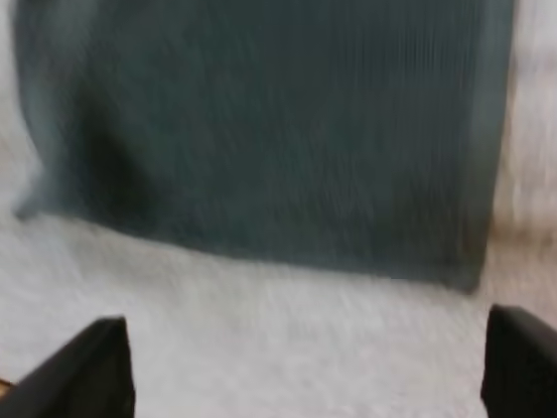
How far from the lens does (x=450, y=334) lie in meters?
0.245

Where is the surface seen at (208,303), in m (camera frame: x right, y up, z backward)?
(-0.035, -0.047, -0.299)

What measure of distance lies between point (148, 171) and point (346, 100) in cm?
11.2

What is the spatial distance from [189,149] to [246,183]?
0.037m

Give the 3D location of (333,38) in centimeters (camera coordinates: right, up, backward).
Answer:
(2.4, 7.4, -26.4)

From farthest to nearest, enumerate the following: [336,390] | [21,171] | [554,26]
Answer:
[21,171], [336,390], [554,26]

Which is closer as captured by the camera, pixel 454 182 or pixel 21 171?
pixel 454 182

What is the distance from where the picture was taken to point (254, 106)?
0.282 metres

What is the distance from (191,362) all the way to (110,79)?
0.154 m

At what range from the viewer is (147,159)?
312 millimetres

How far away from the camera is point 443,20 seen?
0.243 metres

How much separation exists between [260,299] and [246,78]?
104 mm

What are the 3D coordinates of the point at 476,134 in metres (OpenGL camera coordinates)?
(0.077, 0.029, -0.238)

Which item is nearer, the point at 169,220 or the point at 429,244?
the point at 429,244

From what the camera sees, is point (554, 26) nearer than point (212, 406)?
Yes

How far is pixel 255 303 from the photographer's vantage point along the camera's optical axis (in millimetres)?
286

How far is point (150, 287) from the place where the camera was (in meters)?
0.315

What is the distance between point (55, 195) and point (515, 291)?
0.807 ft

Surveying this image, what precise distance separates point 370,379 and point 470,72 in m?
0.134

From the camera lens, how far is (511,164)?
23.3 cm

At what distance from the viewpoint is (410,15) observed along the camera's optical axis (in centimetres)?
24.9

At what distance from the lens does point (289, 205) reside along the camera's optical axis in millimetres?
276

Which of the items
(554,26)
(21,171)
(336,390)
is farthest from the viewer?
(21,171)
